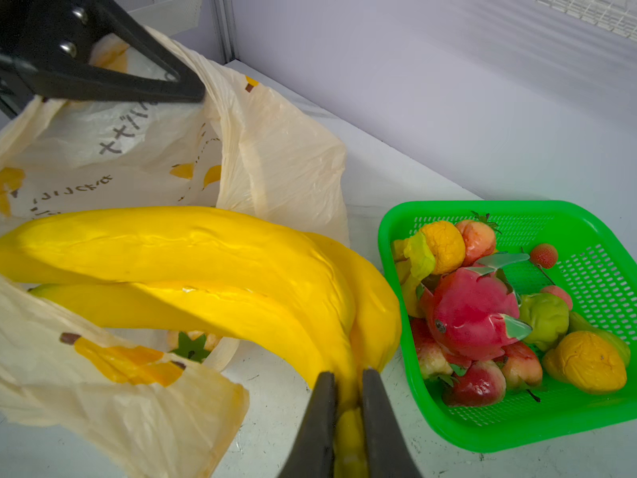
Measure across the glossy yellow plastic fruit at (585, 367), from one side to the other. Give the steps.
True size ≈ 6.3 cm
Opposite edges: (577, 387), (599, 336)
Apparent size = √((599 - 577)² + (387 - 336)²) = 56 px
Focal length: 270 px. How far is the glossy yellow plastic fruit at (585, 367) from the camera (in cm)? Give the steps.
Distance = focal length · true size / apparent size = 270 · 6.3 / 56 = 30.4 cm
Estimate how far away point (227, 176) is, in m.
0.188
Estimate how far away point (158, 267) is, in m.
0.142
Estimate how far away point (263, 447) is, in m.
0.289
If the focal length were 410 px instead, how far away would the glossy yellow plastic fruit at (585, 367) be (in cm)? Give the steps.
Distance = focal length · true size / apparent size = 410 · 6.3 / 56 = 46.1 cm
